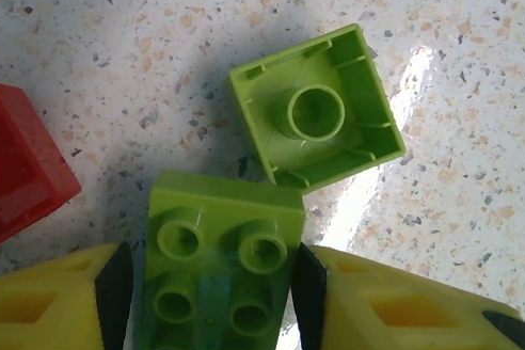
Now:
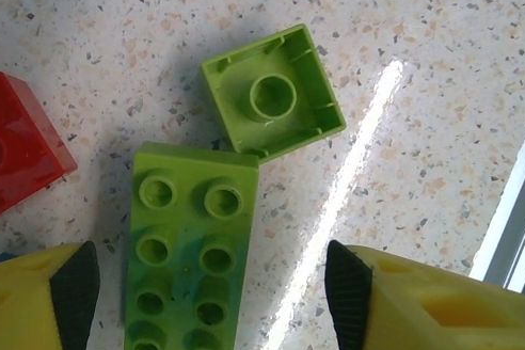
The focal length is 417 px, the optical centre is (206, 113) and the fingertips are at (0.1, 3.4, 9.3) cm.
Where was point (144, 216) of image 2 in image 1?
[163, 263]
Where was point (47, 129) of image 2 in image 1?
[46, 144]
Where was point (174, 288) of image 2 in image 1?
[196, 340]
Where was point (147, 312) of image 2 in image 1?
out of view
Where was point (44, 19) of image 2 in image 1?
[44, 14]
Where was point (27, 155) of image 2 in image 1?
[18, 180]
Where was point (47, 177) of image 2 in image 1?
[42, 208]
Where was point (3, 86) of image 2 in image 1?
out of view
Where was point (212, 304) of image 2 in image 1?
out of view
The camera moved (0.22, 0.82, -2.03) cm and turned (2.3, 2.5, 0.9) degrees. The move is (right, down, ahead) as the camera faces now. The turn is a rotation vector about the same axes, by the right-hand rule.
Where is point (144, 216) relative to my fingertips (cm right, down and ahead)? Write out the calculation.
Match in image 1: (163, 263)
Lens distortion: small
Without the rotation = (163, 263) rotated by (-2.3, -2.5, -0.9) degrees = (146, 284)
Parallax in y = 284 - 216 = 68 px
Pixels from centre = 284 - 113 = 171 px
Depth = (focal length · move down - pixels from centre · move ahead) / parallax = (417 · 0.82 - 171 · (-2.03)) / 68 = (341.94 - (-347.13)) / 68 = 689.07 / 68 = 10.1 cm
Right of the camera = (x - centre x) · depth / focal length = (144 - 206) · 10.1 / 417 = -1.5 cm
Down from the camera = (y - centre y) · depth / focal length = (216 - 113) · 10.1 / 417 = 2.5 cm
Offset = (right, down, depth) - fingertips = (-1.5, 2.5, 10.1) - (0.1, 3.4, 9.3) = (-1.6, -0.9, 0.8) cm
Would closing now pinch that exact spot? maybe
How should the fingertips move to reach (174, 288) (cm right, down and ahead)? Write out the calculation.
Match in image 1: (196, 340)
Lens distortion: small
Without the rotation = (196, 340) rotated by (-2.3, -2.5, -0.9) degrees = (181, 363)
Parallax in y = 363 - 288 = 75 px
Pixels from centre = 363 - 113 = 250 px
Depth = (focal length · move down - pixels from centre · move ahead) / parallax = (417 · 0.82 - 250 · (-2.03)) / 75 = (341.94 - (-507.5)) / 75 = 849.44 / 75 = 11.3 cm
Right of the camera = (x - centre x) · depth / focal length = (174 - 206) · 11.3 / 417 = -0.9 cm
Down from the camera = (y - centre y) · depth / focal length = (288 - 113) · 11.3 / 417 = 4.7 cm
Offset = (right, down, depth) - fingertips = (-0.9, 4.7, 11.3) - (0.1, 3.4, 9.3) = (-1.0, 1.3, 2.0) cm
Would closing now pinch that exact spot? no
